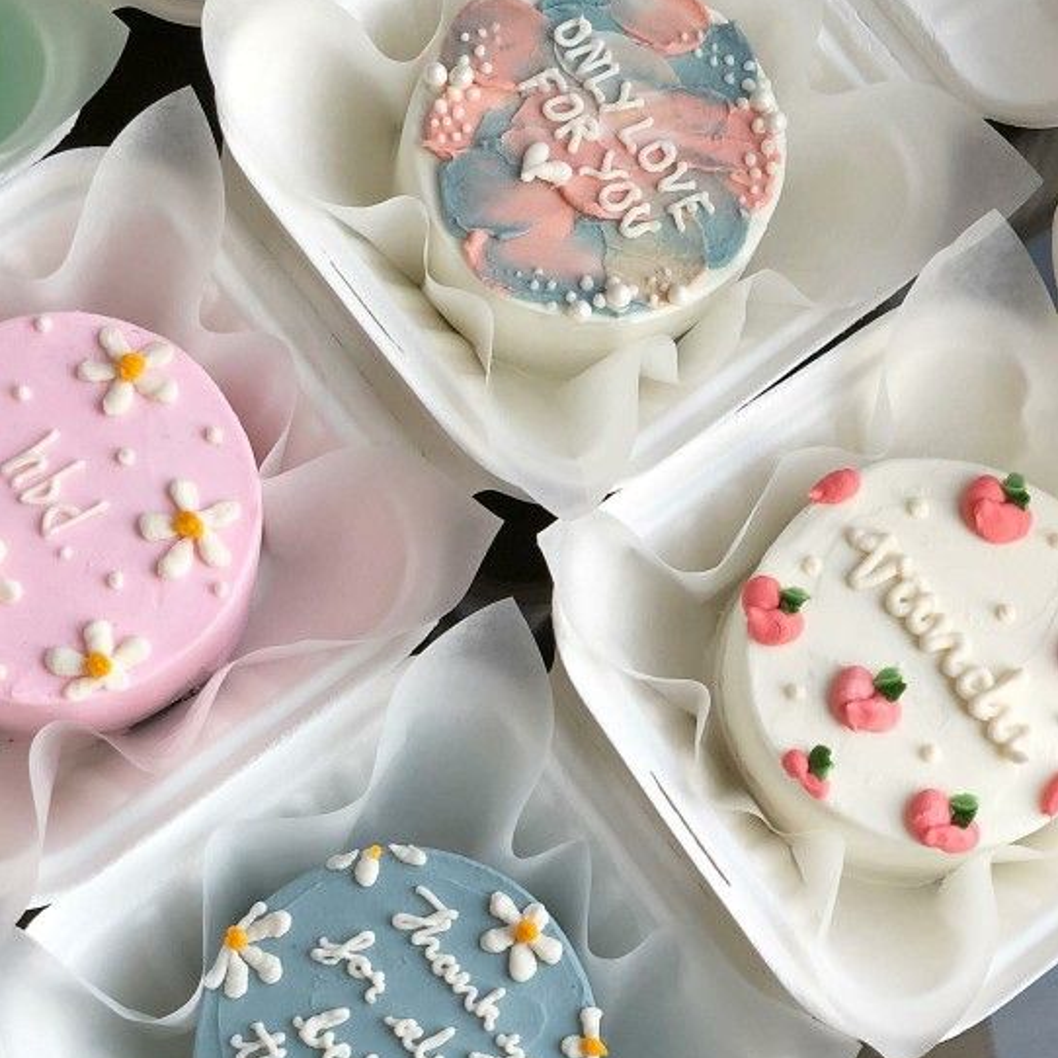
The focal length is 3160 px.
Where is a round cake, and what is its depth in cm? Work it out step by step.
Position in the image: (57, 524)
Endpoints: (26, 321), (88, 723)
Size in pixels = √((88 - 26)² + (723 - 321)²) = 407 px
True size ≈ 10.1 cm
Depth = focal length · true size / size in pixels = 3160 · 10.1 / 407 = 78.4 cm
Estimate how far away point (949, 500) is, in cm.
80.9
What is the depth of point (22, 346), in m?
0.798
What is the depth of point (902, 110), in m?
0.826
